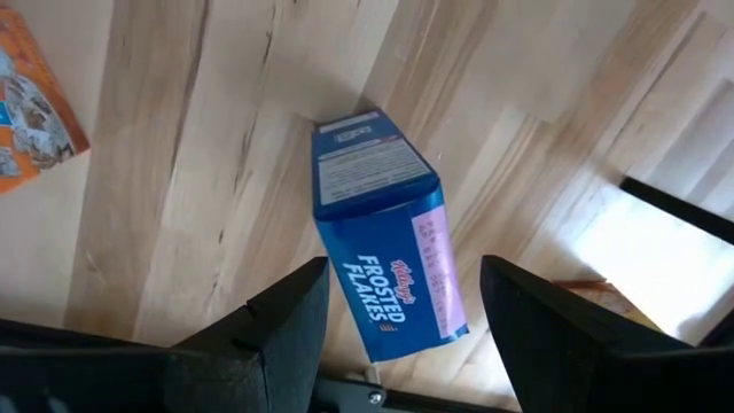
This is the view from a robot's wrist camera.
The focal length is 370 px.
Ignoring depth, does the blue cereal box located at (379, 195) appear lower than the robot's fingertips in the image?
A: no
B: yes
A: no
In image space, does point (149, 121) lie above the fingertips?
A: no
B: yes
B: yes
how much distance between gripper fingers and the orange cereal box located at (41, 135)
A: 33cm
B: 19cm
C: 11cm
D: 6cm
B: 19cm
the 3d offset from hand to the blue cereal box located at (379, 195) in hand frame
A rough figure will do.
1cm to the left, 2cm up and 2cm forward
